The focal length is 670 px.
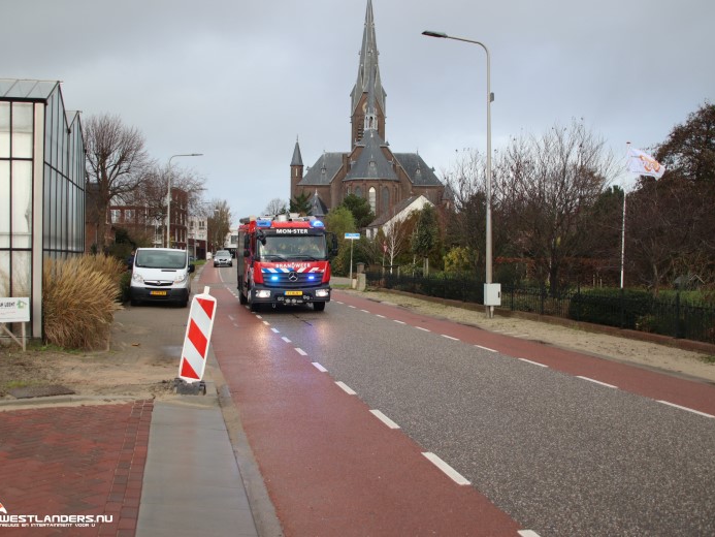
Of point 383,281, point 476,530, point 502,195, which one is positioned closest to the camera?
point 476,530

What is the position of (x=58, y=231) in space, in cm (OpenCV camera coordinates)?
(-695, -85, 1558)

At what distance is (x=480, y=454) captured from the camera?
243 inches

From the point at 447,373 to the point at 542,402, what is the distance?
2325mm

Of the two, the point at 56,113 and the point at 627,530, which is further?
the point at 56,113

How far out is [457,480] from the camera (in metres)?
5.45

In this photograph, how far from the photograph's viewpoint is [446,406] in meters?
8.25

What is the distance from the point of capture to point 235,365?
1165 centimetres

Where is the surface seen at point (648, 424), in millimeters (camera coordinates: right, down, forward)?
(3213, 1727, 7465)

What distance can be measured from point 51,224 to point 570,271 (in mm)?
17796

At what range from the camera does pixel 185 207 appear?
62.2 m

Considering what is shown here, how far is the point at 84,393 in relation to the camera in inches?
321

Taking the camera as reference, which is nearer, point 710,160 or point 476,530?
point 476,530

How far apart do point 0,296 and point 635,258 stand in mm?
21768

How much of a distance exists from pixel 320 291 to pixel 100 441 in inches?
602

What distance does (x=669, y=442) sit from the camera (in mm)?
6718

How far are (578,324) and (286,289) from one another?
28.4 feet

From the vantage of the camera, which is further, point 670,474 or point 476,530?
point 670,474

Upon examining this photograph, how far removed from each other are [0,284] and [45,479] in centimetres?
811

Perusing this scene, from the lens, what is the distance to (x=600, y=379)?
417 inches

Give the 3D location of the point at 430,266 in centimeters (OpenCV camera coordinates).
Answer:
(491, -10, 4517)

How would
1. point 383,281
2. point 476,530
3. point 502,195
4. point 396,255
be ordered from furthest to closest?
point 396,255 → point 383,281 → point 502,195 → point 476,530

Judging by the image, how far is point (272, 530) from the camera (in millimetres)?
4437
